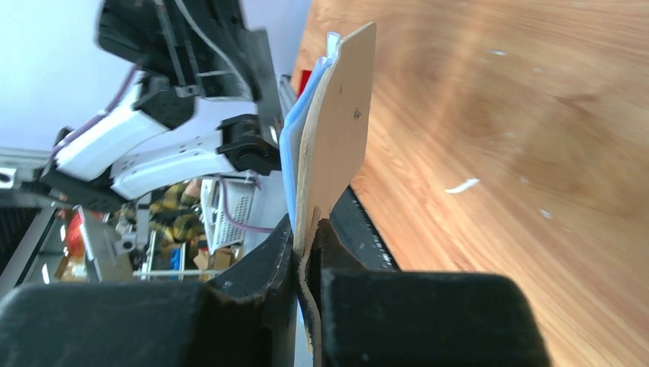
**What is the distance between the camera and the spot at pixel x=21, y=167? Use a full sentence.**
The distance from the camera to the spot at pixel x=21, y=167 is 738 mm.

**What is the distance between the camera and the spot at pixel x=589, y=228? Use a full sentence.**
The distance from the camera to the spot at pixel x=589, y=228 is 184 mm.

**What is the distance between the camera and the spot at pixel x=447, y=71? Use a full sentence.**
The distance from the camera to the spot at pixel x=447, y=71 is 297 mm.

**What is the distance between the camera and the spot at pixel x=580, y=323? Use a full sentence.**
The distance from the camera to the spot at pixel x=580, y=323 is 184 mm.

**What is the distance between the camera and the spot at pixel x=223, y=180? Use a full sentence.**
The distance from the camera to the spot at pixel x=223, y=180 is 920 mm.

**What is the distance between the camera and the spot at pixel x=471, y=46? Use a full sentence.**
The distance from the camera to the spot at pixel x=471, y=46 is 274 mm.

